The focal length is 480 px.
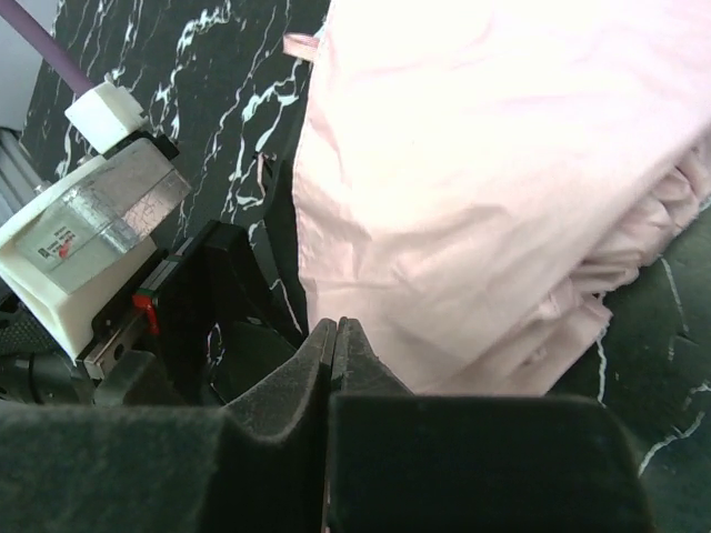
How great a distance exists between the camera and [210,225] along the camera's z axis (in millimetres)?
224

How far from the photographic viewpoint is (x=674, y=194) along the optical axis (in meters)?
0.171

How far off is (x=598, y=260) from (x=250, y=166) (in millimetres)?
240

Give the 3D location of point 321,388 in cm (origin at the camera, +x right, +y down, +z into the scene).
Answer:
(-0.6, 2.3, 9.0)

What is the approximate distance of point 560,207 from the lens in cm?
15.1

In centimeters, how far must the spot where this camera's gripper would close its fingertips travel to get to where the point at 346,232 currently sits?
3.9

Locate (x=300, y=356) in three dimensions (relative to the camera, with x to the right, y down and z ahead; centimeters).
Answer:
(-1.2, 2.0, 10.9)

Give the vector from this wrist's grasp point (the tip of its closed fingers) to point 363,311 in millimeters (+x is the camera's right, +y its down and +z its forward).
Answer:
(9, -3, 23)

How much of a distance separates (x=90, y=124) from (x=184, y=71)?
0.255 m

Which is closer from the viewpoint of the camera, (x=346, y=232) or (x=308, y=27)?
(x=346, y=232)

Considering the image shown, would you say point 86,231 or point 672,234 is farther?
point 672,234

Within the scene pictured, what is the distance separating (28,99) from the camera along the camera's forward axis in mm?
569

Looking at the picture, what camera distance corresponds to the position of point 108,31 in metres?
0.459

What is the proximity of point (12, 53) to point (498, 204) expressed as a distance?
64.9 centimetres

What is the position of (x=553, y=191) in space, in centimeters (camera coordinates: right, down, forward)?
(6.3, -2.4, 15.2)

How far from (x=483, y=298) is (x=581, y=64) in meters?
0.085

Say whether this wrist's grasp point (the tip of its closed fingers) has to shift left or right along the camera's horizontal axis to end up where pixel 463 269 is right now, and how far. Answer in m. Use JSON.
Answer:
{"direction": "right", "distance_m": 0.041}

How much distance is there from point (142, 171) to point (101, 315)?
58 millimetres

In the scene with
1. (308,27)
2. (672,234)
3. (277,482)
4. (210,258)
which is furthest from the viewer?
(308,27)

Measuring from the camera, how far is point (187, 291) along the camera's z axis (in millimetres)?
209

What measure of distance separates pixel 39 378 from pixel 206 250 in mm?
83

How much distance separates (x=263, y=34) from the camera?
335mm

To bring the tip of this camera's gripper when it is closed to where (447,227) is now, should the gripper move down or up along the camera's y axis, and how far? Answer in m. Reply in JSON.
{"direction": "up", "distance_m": 0.032}

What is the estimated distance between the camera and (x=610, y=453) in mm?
31

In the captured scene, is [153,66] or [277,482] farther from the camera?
[153,66]

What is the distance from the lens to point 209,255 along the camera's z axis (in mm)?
216

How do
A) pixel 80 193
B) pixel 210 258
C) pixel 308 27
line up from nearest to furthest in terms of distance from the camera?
pixel 80 193, pixel 210 258, pixel 308 27
